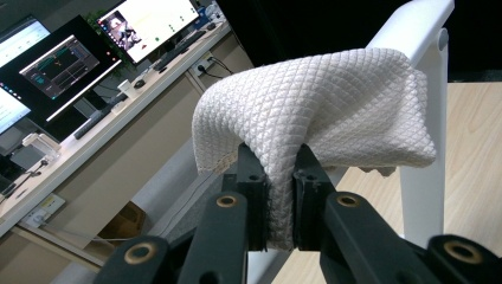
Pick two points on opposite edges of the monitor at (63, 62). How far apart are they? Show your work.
Real size ≈ 59.3 cm
Edge pixels: (20, 101), (96, 34)
Size in pixels = √((96 − 20)² + (101 − 34)²) = 101 px
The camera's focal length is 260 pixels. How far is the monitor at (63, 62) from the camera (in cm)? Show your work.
Distance from the camera = focal length × real size ÷ size in pixels = 260 × 59.3 ÷ 101 = 152.7 cm
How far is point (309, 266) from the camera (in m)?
0.405
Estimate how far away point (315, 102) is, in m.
0.093
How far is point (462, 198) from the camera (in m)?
0.360
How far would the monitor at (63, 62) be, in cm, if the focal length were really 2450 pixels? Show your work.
Distance from the camera = focal length × real size ÷ size in pixels = 2450 × 59.3 ÷ 101 = 1438.5 cm
